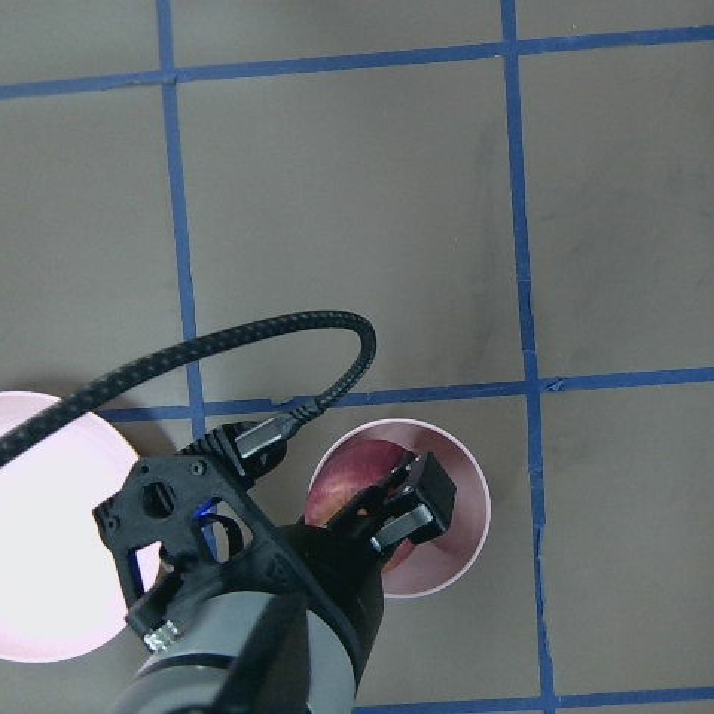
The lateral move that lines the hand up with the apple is 0.080 m to the left.
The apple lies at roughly 0.450 m from the camera.
